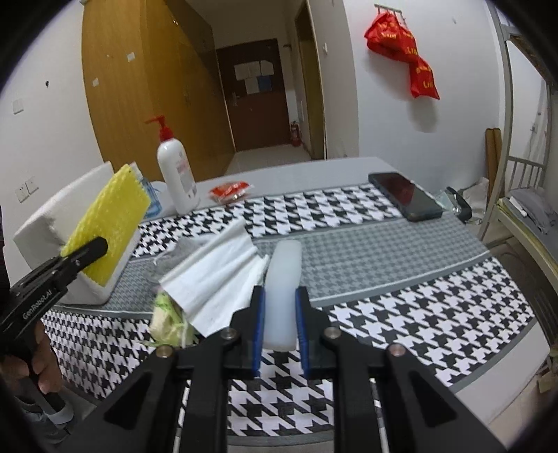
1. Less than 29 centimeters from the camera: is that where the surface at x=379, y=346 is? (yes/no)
Yes
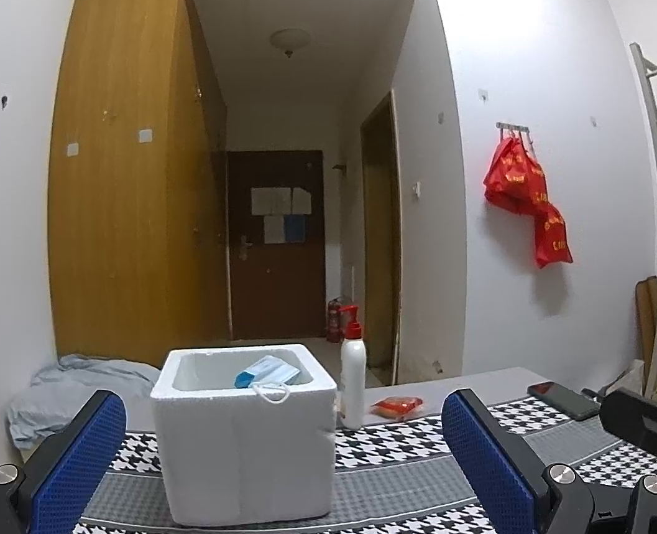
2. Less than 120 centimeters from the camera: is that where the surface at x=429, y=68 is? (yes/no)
No
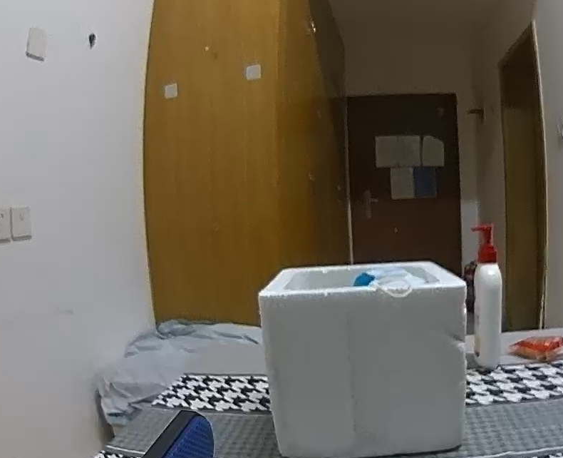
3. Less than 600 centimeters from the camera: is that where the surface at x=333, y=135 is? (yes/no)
Yes
